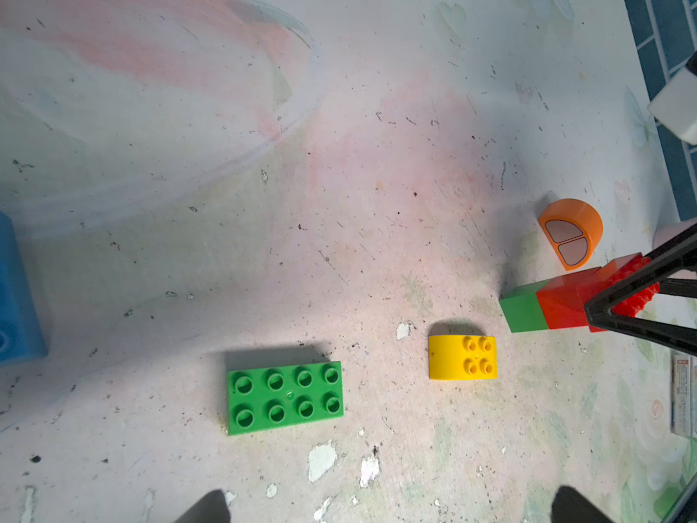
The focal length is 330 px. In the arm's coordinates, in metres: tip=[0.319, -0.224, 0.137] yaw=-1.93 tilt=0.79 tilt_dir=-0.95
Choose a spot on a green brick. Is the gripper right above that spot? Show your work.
Green brick: pixel (278, 396)
Where the gripper would land: (289, 425)
Offset right in the picture ~ -0.011 m
Offset up in the picture ~ 0.017 m
Picture right, in the arm's axes = (cos(yaw), sin(yaw)) = (cos(-1.93), sin(-1.93)) = (-0.352, -0.936)
Picture up, in the arm's axes = (-sin(yaw), cos(yaw)) = (0.936, -0.352)
Move = offset right * picture right + offset up * picture up = -0.011 * (-0.352, -0.936) + 0.017 * (0.936, -0.352) = (0.020, 0.004) m
New position = tip + move = (0.319, -0.224) + (0.020, 0.004) = (0.339, -0.220) m
Distance to move = sqrt(0.020**2 + 0.004**2) = 0.02040 m
Lined up (within 0.02 m)? 0.02040 >= 0.02, so no
